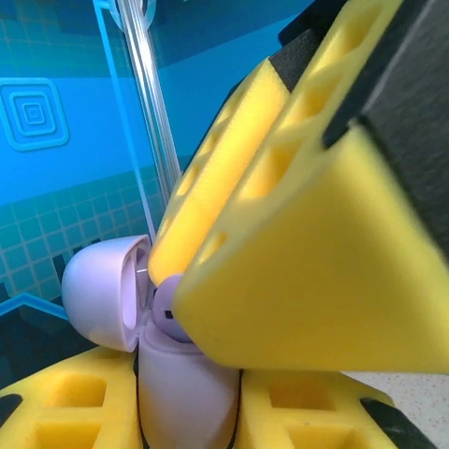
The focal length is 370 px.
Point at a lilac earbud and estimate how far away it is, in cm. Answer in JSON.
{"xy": [164, 320], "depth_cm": 7.2}
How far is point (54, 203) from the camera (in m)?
0.622
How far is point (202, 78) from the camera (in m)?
0.724
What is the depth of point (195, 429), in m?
0.065
